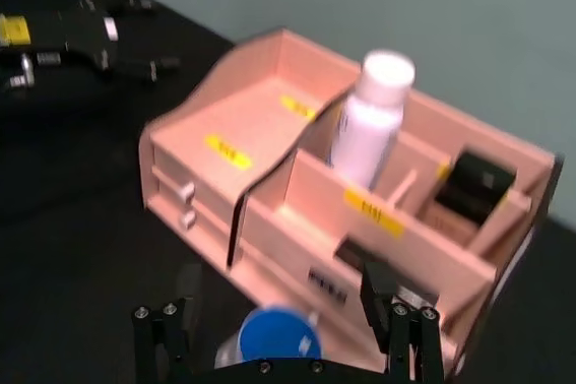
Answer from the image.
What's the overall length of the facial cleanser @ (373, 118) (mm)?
About 97 millimetres.
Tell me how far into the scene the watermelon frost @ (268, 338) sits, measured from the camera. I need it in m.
That's 0.249 metres.
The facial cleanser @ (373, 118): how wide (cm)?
roughly 3.9 centimetres
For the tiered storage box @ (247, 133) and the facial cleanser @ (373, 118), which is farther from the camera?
The tiered storage box is the farther one.
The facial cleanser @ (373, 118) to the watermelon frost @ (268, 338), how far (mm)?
About 158 millimetres apart.
